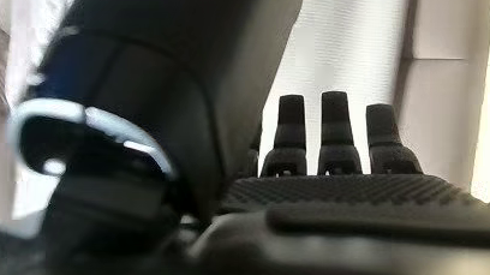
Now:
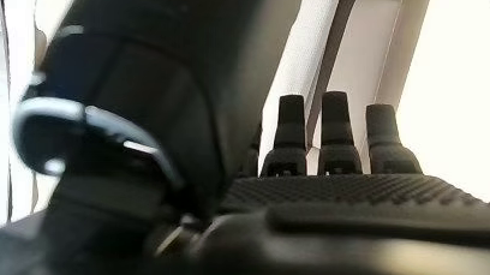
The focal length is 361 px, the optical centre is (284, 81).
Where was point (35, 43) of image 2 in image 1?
hidden
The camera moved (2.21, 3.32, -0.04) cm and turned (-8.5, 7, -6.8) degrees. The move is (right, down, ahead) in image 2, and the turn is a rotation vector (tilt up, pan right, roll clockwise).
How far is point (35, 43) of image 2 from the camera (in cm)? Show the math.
In image 1: hidden, so can't triangulate
Depth by eye ~ 67.7 cm
